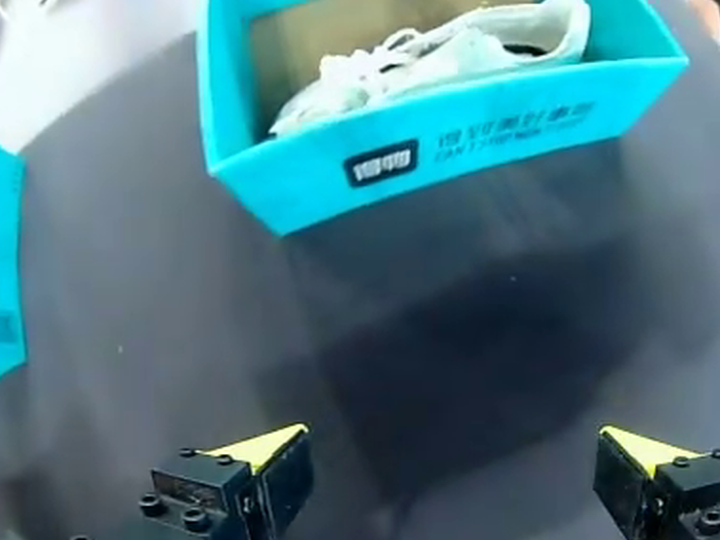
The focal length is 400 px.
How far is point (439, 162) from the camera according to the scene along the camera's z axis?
31.4cm

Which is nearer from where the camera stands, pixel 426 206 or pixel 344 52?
pixel 426 206

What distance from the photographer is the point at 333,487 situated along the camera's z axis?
0.317 m

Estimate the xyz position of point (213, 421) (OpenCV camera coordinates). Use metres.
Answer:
(-0.144, 0.136, 0.341)

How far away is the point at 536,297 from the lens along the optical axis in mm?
326

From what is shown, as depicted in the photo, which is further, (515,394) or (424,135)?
(515,394)

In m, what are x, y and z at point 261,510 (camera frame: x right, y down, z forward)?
(-0.027, 0.056, 0.082)

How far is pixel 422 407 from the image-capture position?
0.321 metres

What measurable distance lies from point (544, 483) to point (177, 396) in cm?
35.4

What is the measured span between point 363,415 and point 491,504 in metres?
0.140

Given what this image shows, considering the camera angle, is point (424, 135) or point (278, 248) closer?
point (424, 135)

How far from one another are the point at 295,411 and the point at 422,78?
0.942 feet

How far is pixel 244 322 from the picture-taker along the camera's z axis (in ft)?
1.163

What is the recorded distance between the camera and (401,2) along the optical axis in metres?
0.401

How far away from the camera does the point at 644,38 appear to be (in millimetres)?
246

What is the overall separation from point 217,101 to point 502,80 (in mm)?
195

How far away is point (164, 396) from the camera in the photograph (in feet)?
1.156

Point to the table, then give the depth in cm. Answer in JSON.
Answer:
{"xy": [447, 318], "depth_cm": 33.3}
